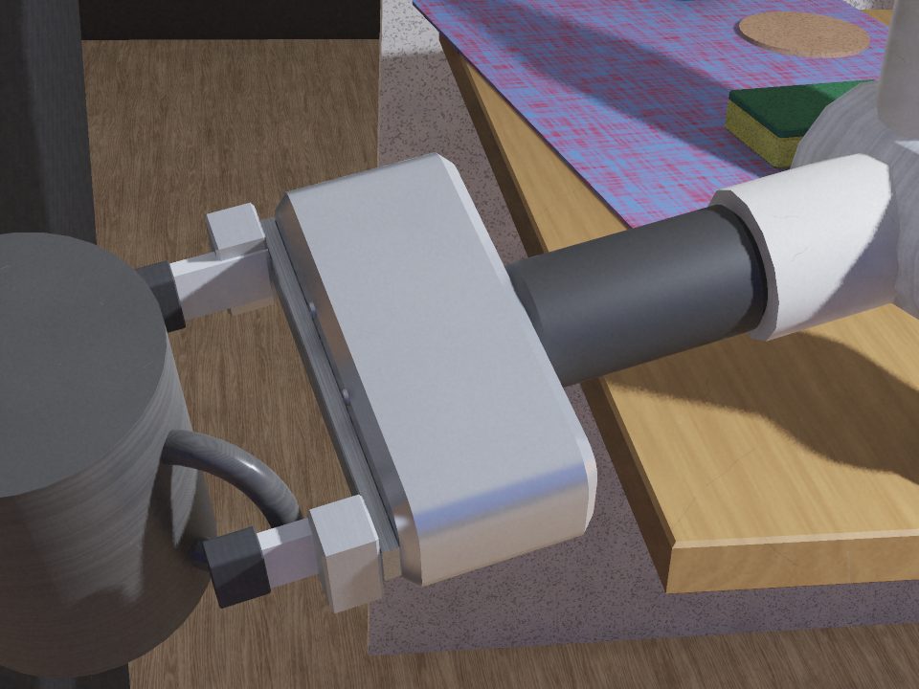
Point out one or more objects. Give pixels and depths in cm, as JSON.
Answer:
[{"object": "mug", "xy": [100, 465], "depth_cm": 40.6}]

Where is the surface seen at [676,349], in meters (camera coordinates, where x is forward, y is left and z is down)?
(0.495, -0.068, 0.002)

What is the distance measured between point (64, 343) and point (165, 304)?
0.075 m

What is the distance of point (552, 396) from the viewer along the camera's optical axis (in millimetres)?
451

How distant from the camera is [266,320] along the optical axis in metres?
2.755

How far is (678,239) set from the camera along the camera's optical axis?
48.7 cm

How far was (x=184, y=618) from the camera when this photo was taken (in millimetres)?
492

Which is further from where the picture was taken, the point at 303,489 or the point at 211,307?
the point at 303,489

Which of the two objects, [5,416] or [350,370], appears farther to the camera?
[350,370]

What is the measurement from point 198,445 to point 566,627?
163.9cm

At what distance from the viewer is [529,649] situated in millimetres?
2022

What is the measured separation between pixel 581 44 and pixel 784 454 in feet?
1.816

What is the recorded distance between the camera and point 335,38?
13.415 ft

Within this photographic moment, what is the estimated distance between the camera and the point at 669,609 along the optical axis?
6.663ft

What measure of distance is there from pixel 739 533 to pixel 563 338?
0.694 feet

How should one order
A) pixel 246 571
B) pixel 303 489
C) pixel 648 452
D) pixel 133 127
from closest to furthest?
pixel 246 571, pixel 648 452, pixel 303 489, pixel 133 127

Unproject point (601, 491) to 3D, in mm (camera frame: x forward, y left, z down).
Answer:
(1922, -173, 179)

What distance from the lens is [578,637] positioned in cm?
203.2
